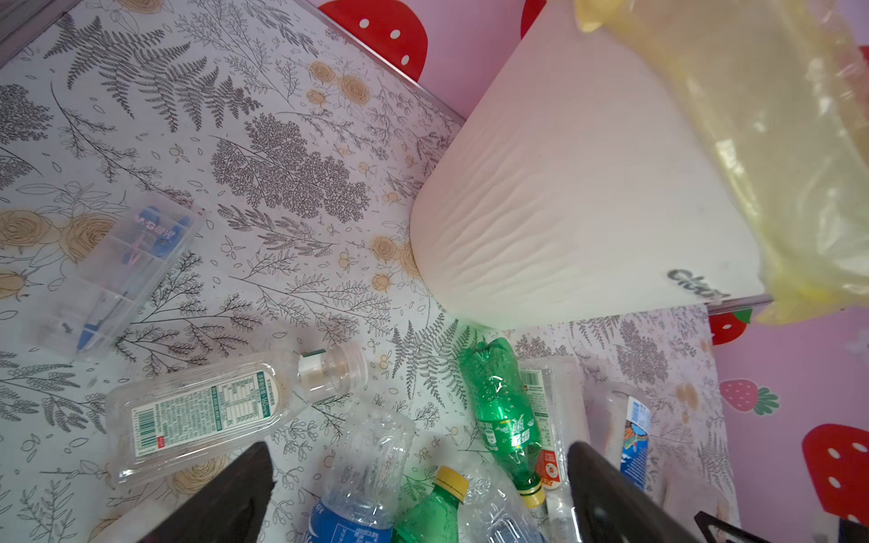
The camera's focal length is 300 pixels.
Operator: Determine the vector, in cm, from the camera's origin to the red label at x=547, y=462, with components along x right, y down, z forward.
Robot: 13.5, 17.7, 32.5
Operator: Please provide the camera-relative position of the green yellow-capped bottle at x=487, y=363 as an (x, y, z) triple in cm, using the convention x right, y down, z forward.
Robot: 6.9, 7.7, 32.3
